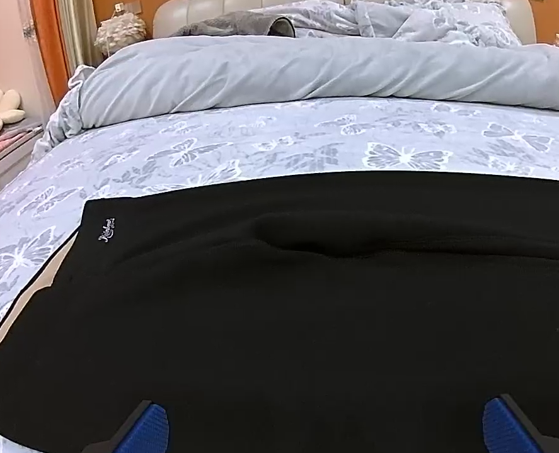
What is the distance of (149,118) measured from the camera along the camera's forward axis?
1.01 m

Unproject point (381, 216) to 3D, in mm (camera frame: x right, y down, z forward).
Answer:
(89, -10, 335)

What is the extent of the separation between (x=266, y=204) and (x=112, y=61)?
995 millimetres

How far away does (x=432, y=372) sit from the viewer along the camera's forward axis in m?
0.22

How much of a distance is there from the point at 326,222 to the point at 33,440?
301mm

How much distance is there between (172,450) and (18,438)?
139 mm

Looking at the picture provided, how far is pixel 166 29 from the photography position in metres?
1.70

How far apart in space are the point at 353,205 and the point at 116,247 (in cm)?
26.1

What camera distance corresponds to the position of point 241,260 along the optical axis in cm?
32.5

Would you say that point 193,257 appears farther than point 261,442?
Yes

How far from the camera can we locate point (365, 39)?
928 millimetres

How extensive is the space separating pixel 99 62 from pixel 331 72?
1.73 m

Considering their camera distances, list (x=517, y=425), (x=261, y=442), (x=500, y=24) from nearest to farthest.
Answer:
(x=517, y=425)
(x=261, y=442)
(x=500, y=24)

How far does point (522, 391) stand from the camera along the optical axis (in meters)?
0.19

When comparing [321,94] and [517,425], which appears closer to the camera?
[517,425]

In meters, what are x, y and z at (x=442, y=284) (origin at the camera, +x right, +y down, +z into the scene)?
(0.128, 0.043, 0.284)

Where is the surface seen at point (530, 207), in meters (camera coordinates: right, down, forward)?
(0.274, -0.030, 0.364)

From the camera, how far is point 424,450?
0.587 feet

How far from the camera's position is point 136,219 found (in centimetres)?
45.4

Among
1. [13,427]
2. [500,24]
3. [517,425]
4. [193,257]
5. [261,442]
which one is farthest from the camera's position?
[500,24]

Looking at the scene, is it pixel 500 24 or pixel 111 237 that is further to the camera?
pixel 500 24

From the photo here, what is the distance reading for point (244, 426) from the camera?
0.21 meters

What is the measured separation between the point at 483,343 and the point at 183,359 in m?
0.21
